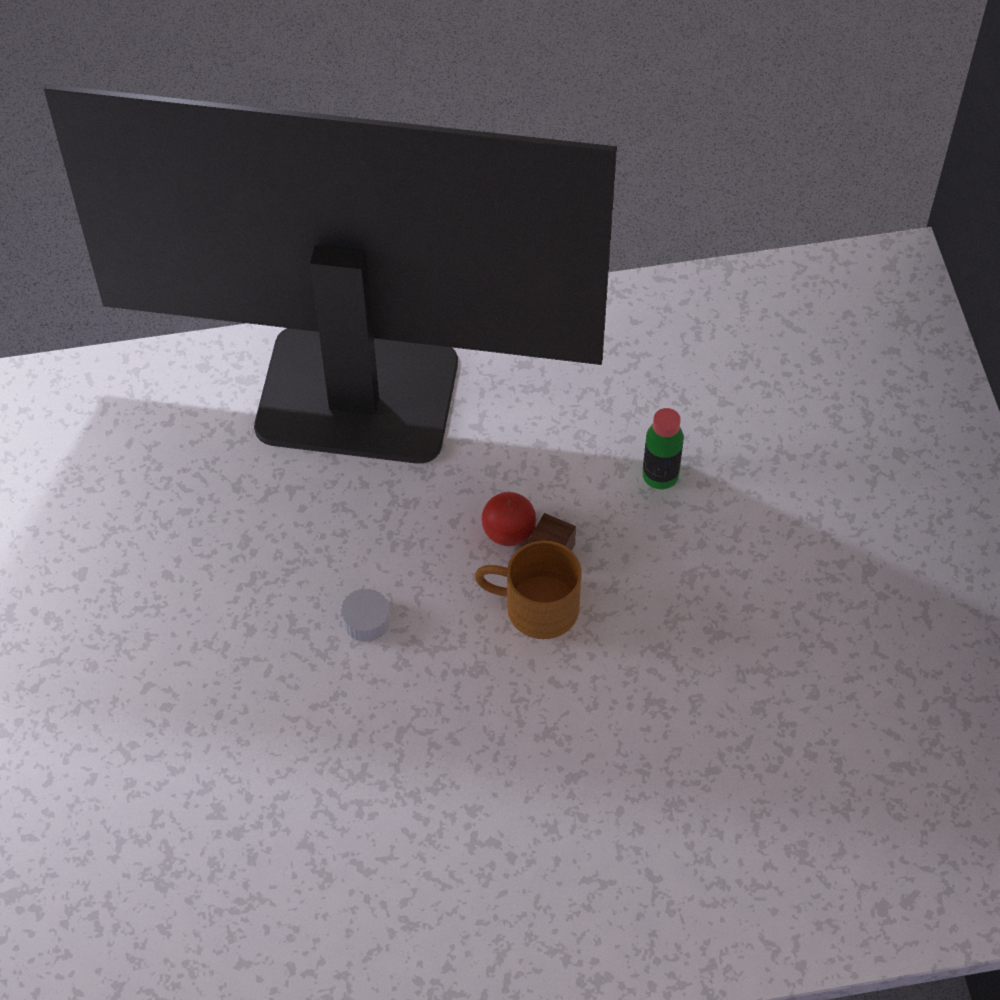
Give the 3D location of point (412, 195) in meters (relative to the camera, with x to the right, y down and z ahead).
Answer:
(-0.089, -0.309, 2.083)

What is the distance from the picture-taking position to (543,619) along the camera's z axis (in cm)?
220.1

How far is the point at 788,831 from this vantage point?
2119 millimetres

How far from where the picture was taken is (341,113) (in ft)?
12.334

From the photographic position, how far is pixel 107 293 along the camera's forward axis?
2.305m

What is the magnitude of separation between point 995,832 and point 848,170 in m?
1.826

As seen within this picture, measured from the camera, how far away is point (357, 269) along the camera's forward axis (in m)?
2.157

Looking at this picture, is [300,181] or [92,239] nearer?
[300,181]

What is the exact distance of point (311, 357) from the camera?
242.9cm

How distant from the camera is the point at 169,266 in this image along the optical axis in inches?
88.39

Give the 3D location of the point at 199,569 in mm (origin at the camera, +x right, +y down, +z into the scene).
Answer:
(-335, 77, 2287)

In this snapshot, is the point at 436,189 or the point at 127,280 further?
the point at 127,280

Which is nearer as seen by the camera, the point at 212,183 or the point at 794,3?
the point at 212,183

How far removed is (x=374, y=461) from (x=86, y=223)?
42.3cm

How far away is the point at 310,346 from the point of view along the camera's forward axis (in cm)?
243.7

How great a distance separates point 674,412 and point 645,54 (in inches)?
68.43

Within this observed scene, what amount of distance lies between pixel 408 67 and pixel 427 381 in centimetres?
156.1
